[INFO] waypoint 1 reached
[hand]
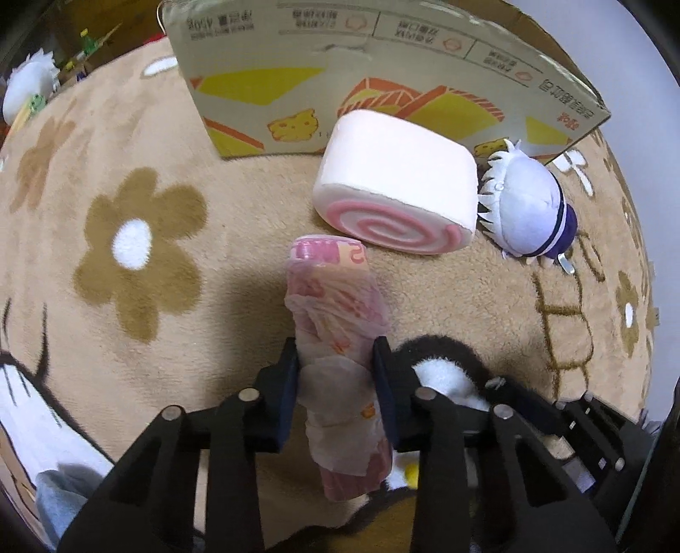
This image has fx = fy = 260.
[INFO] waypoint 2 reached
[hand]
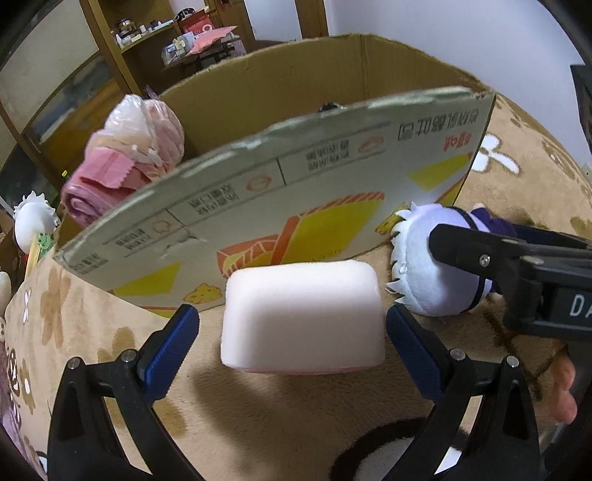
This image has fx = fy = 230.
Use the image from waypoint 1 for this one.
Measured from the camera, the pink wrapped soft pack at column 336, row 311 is 12 cm away.
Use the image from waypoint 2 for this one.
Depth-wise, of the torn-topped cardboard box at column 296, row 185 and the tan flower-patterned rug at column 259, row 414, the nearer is the torn-topped cardboard box.
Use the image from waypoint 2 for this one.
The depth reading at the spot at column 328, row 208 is 10 cm.
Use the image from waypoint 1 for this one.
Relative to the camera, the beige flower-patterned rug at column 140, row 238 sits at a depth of 13 cm.
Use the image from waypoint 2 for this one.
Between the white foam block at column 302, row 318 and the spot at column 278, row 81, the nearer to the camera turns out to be the white foam block at column 302, row 318.
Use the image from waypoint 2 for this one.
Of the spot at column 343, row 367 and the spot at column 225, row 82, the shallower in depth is the spot at column 343, row 367.
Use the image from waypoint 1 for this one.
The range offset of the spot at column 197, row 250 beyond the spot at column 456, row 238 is 2 cm.
